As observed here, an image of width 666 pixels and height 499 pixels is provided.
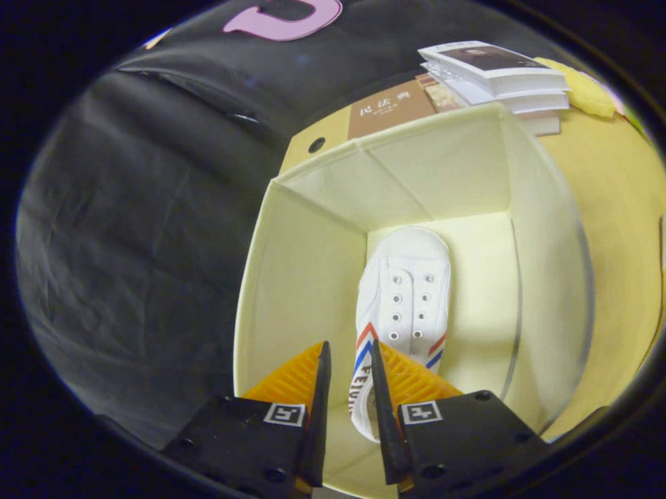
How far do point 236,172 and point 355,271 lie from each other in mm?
674

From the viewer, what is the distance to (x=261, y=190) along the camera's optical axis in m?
0.781

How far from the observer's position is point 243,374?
15.3 centimetres

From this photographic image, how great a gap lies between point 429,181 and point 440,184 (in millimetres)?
11

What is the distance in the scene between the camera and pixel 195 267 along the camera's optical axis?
2.024 ft

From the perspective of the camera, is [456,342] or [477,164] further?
[456,342]

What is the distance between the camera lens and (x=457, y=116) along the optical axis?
0.302ft

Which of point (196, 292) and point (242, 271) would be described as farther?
point (242, 271)

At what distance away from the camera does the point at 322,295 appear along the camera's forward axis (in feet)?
0.780

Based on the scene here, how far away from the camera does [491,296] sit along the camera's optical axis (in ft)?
0.611

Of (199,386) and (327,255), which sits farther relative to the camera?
(199,386)

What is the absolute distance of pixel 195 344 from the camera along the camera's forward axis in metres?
0.545

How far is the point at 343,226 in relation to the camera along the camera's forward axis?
0.914 feet

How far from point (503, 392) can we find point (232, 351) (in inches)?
28.74

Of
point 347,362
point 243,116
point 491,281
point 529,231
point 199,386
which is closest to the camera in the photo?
point 529,231

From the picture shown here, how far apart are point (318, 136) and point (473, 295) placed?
0.596 metres

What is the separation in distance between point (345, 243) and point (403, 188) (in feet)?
0.370

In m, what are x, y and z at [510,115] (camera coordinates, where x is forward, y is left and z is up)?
(0.069, -0.088, 0.082)

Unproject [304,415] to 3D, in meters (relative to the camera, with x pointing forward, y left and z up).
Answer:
(0.060, 0.012, -0.067)

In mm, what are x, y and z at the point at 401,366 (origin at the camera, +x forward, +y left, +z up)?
(103, -35, -72)

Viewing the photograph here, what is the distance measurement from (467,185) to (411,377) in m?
0.173

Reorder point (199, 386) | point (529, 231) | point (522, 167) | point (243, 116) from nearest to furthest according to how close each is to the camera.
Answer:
point (522, 167), point (529, 231), point (199, 386), point (243, 116)

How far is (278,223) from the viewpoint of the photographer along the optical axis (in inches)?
8.12
